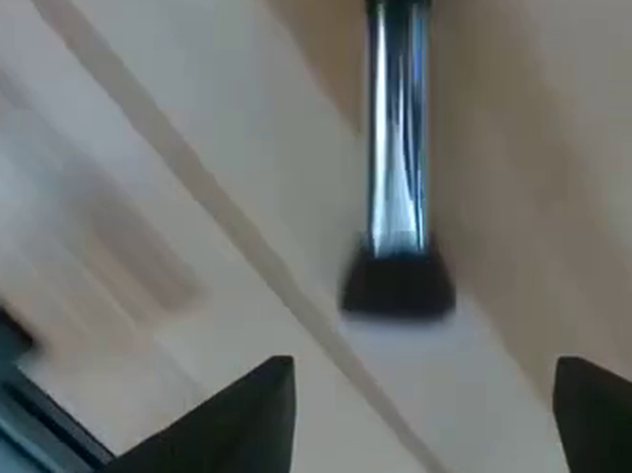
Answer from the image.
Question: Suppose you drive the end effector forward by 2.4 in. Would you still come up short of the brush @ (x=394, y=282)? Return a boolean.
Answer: False

